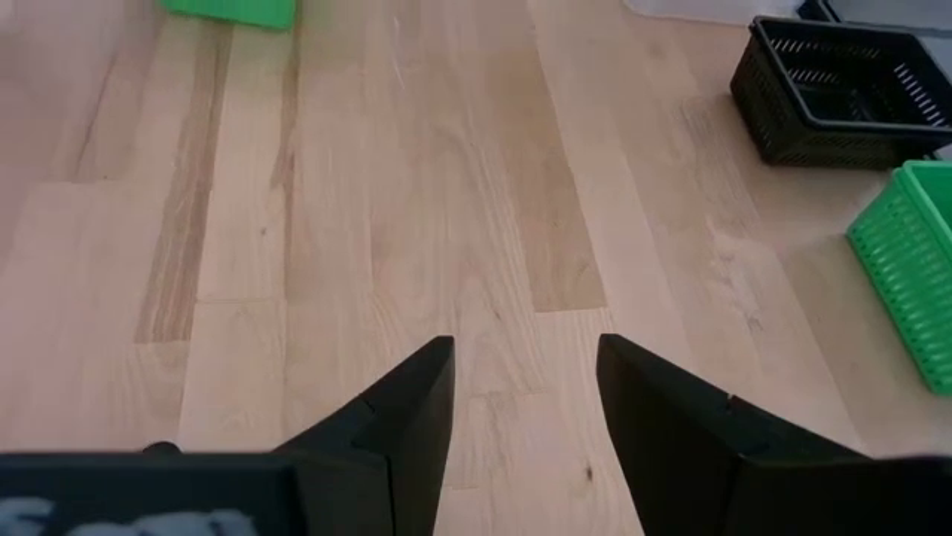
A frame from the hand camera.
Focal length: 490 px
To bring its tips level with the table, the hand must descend 15.1 centimetres.
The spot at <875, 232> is 2.4 centimetres above the table.
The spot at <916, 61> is 5.3 centimetres above the table.
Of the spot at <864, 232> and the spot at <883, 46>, the spot at <864, 232> is lower.
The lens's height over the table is 25.3 centimetres.
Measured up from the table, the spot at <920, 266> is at 3.9 centimetres.
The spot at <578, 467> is 0.0 centimetres above the table.
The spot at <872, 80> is 2.5 centimetres above the table.
